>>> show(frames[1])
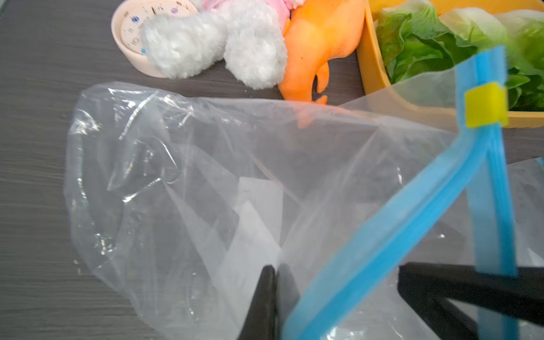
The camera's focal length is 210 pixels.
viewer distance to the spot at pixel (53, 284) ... 23.1 cm
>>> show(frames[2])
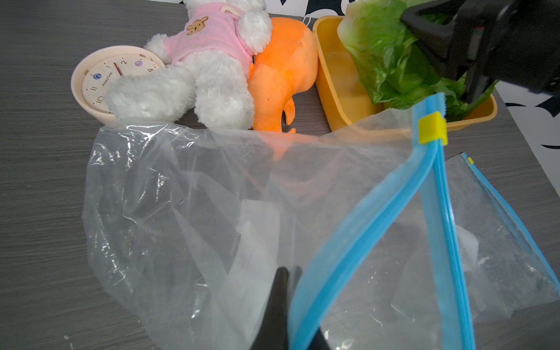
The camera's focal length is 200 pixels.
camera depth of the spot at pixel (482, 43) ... 14.8 cm
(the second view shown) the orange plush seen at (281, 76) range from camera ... 30.0 cm
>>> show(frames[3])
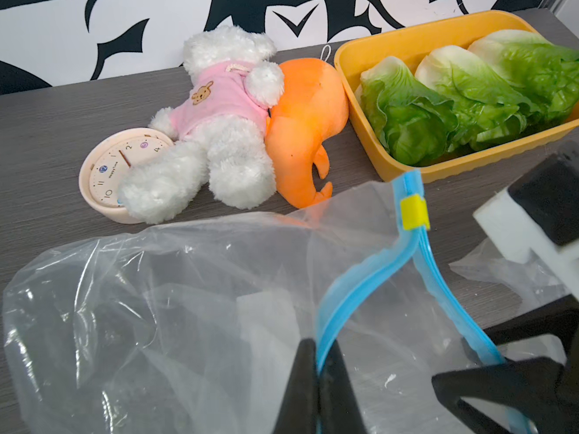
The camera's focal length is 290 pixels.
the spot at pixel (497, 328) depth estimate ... 18.2 cm
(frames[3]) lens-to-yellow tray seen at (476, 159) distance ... 35.1 cm
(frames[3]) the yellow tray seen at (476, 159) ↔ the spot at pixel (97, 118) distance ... 56.7 cm
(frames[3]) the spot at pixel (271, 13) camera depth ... 49.8 cm
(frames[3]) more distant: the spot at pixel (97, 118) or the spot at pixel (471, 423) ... The spot at pixel (97, 118)
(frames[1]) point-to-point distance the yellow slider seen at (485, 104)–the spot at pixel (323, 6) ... 25.1 cm
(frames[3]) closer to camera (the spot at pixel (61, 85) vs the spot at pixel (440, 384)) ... The spot at pixel (440, 384)
